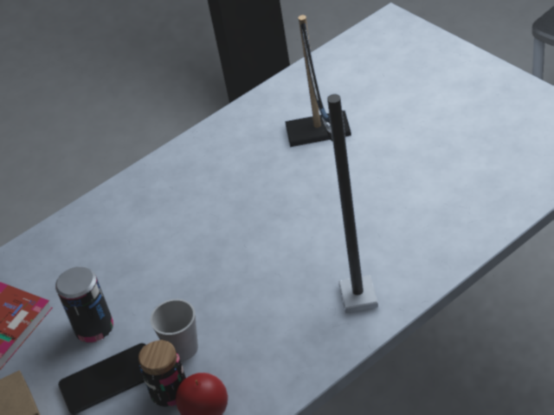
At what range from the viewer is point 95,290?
165.3cm

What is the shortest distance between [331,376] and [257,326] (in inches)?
6.29

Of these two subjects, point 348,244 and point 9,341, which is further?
point 9,341

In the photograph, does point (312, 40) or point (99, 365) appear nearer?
point (99, 365)

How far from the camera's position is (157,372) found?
1541mm

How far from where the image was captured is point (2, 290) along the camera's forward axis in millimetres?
1801

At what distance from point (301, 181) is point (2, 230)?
1417mm

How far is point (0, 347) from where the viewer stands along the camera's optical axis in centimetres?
170.9

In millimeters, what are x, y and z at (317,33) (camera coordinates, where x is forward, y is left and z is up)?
(3531, -136, 588)

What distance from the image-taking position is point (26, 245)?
1.899 meters

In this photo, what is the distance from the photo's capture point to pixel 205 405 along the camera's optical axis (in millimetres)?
1526

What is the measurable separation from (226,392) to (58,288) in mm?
318

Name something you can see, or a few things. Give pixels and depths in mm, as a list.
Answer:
- can [84, 303]: 1646 mm
- jar [161, 372]: 1542 mm

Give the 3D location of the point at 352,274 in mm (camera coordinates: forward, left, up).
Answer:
(1658, -120, -106)

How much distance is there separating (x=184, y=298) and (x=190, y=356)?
12.8 cm

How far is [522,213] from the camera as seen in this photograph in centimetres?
179.2

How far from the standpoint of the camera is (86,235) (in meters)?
1.897

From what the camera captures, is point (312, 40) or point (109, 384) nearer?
point (109, 384)
